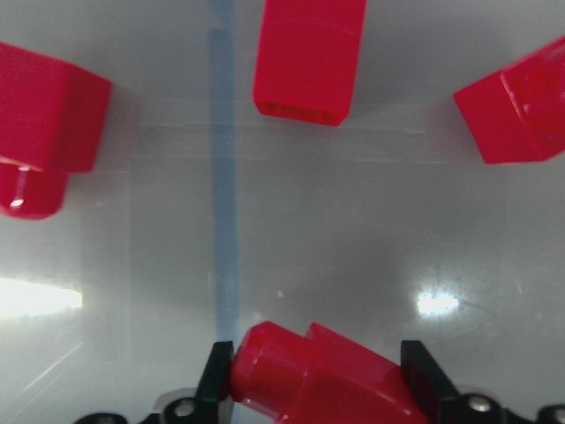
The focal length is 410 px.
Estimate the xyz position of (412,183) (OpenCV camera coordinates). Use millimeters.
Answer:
(52, -12, 165)

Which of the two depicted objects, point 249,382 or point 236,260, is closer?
point 249,382

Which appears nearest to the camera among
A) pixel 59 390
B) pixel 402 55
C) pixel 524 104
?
pixel 524 104

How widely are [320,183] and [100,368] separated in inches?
4.96

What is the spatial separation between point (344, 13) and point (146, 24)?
83 mm

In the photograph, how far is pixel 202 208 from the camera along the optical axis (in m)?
0.17

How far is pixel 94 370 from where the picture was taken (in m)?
0.18

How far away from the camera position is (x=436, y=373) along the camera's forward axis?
12.7 centimetres

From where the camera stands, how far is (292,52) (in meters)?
0.12

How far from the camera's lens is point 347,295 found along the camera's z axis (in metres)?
0.17

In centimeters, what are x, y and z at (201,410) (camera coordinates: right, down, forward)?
(-2.2, 5.2, 10.9)

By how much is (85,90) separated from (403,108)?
11.8 cm

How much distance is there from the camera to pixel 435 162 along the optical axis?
0.16 meters

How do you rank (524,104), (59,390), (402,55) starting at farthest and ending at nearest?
(59,390) → (402,55) → (524,104)

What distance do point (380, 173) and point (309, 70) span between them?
2.28 inches

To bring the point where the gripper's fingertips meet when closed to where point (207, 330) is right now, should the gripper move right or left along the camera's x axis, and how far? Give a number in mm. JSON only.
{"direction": "left", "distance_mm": 46}

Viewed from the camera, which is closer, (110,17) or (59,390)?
(110,17)

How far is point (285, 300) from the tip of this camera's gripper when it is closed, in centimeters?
2.7

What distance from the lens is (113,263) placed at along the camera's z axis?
6.82 inches

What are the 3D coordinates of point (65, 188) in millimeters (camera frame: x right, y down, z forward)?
(-82, -9, 153)

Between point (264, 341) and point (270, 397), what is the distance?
0.65 inches

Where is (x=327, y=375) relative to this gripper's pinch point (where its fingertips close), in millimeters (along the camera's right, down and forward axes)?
(0, -9, -37)

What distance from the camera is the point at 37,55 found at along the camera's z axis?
130mm

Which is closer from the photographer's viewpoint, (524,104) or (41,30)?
(524,104)

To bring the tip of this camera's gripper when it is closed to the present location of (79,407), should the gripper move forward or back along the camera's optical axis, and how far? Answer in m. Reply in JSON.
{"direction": "forward", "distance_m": 0.022}

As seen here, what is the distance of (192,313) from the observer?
17.5 centimetres

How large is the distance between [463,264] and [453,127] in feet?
0.18
